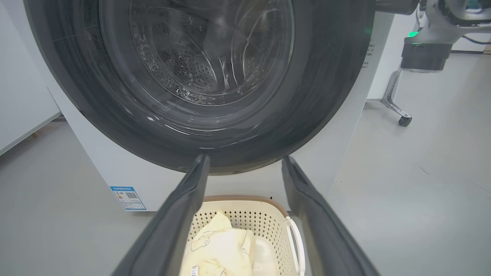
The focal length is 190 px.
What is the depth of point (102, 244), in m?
0.490
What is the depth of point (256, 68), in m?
0.343
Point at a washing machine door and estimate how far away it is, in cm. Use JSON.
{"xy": [318, 96], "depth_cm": 29.1}
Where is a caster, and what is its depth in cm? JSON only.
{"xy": [405, 120], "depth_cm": 92.6}
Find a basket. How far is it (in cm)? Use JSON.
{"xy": [246, 212], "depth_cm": 45.6}
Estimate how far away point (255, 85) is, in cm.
35.5
